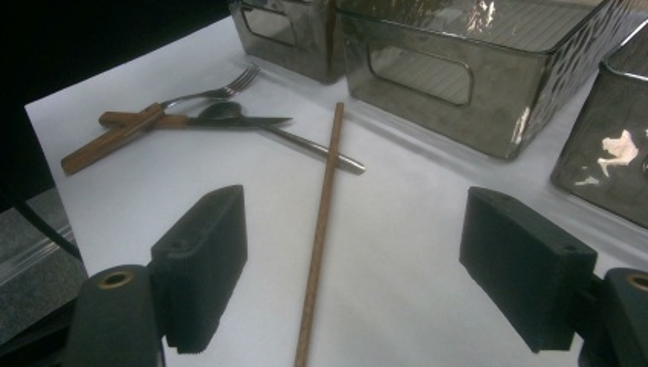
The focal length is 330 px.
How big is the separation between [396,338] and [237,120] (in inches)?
8.73

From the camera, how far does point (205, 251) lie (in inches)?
2.72

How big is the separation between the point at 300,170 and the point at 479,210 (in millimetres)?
168

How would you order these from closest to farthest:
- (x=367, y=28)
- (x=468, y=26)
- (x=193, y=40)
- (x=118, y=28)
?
(x=367, y=28)
(x=468, y=26)
(x=193, y=40)
(x=118, y=28)

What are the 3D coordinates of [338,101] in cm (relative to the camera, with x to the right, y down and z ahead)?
(1.4, -7.4, 29.9)

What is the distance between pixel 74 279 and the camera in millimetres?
1036

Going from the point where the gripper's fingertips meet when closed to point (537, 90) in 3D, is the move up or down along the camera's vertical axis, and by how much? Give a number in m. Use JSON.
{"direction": "up", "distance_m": 0.057}

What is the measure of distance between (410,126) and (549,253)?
0.665ft

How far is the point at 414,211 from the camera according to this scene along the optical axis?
20.5 centimetres

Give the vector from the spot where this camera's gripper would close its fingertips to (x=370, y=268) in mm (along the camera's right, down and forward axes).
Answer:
(17, 40, 72)

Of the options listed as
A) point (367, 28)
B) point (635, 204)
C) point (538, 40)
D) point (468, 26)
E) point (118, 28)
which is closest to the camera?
point (635, 204)

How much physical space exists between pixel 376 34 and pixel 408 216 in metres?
0.127

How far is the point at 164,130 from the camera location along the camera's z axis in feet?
1.030

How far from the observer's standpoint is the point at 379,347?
0.156 meters

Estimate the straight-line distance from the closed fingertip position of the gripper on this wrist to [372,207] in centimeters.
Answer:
10.3

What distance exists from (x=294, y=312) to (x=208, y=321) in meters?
0.111

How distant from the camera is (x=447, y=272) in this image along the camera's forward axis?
17.6 cm

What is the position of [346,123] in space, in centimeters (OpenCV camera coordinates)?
(1.9, -5.0, 27.6)

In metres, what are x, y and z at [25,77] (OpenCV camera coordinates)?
(-0.859, -0.307, 0.952)

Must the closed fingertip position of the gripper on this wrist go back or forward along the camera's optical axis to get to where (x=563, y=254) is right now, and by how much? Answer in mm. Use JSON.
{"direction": "back", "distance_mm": 48}

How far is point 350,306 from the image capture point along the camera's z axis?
17.2 cm

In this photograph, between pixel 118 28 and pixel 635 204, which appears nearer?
pixel 635 204

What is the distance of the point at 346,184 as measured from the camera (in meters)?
0.230

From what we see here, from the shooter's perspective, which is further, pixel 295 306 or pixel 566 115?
pixel 566 115

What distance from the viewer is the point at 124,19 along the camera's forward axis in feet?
3.064

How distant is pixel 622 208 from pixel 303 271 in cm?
17.3
